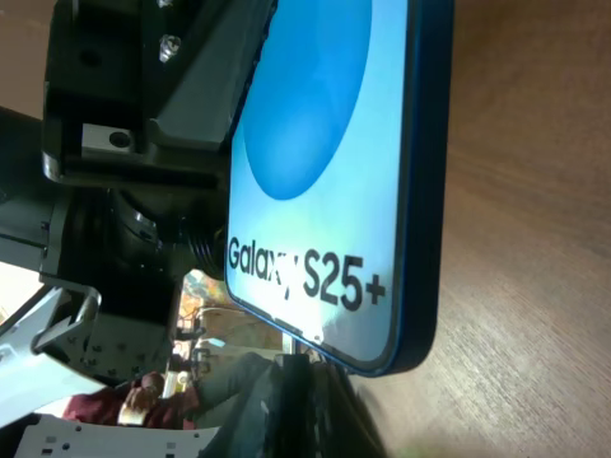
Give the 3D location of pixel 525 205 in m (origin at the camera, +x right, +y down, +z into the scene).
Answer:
(0.184, -0.020, 0.347)

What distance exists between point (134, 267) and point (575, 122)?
0.33m

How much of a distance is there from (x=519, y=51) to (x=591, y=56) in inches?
3.30

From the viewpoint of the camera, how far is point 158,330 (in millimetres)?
211

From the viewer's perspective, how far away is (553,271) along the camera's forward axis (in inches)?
12.19

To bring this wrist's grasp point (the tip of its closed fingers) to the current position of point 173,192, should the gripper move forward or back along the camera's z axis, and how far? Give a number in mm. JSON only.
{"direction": "forward", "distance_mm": 40}

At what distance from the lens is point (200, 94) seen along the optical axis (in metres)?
0.10

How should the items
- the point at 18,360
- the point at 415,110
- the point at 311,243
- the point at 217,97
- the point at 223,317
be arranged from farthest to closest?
the point at 223,317, the point at 18,360, the point at 217,97, the point at 311,243, the point at 415,110

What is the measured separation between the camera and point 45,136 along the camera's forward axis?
0.375 feet

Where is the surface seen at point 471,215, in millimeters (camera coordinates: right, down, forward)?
(164, -13, 409)

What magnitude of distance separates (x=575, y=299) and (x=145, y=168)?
295 mm

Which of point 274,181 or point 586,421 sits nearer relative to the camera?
point 274,181

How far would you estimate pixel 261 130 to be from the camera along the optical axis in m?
0.10

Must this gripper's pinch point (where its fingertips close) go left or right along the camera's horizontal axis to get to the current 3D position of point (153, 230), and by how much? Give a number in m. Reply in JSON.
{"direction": "left", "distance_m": 0.063}

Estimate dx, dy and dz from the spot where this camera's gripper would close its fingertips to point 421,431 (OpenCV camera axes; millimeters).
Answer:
(119, 170, 322)

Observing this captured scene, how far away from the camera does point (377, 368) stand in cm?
6.1

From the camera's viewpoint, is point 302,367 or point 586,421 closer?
point 302,367

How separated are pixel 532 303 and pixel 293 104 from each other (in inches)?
12.08

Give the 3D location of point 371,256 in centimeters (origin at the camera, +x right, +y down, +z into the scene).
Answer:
(1.0, 0.4, 6.4)

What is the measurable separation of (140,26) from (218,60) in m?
0.05

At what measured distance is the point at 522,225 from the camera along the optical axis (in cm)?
34.5

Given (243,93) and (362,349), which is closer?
(362,349)

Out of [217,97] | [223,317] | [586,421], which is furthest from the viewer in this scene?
[223,317]

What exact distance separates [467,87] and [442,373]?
30.6 cm

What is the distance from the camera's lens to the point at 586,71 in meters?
0.32

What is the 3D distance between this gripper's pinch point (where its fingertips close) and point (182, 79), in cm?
7.7

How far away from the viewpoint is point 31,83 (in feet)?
2.56
